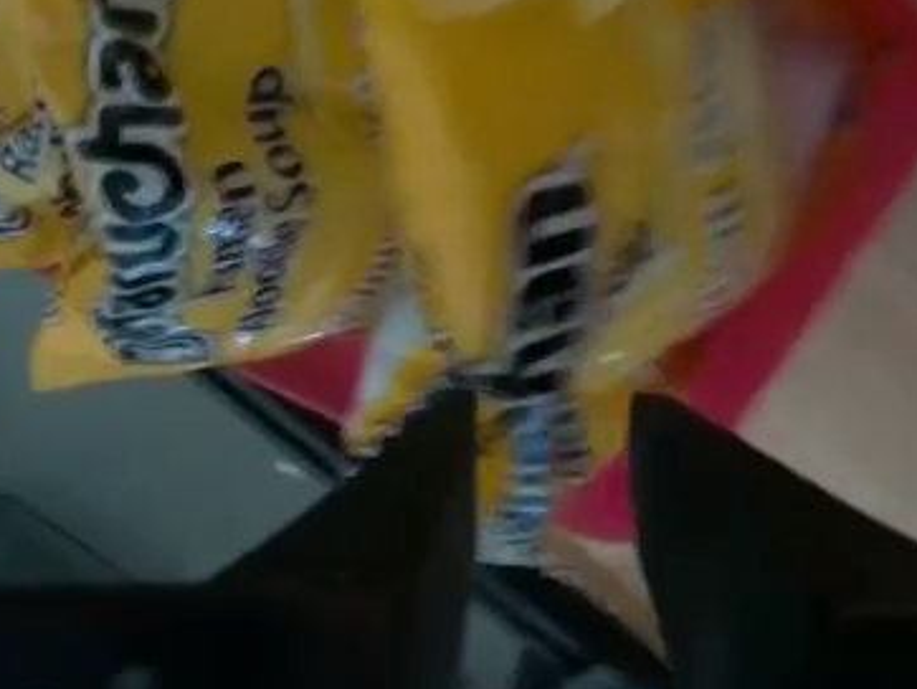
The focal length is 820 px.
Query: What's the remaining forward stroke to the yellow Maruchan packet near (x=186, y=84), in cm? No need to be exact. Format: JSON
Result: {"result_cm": 2}
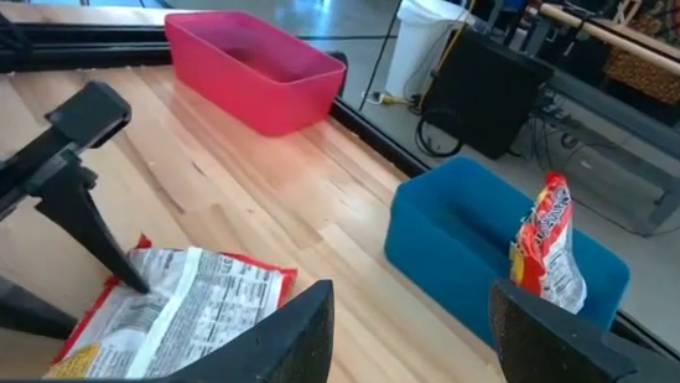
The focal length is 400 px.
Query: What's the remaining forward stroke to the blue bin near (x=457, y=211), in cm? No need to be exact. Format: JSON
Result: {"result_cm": 32}
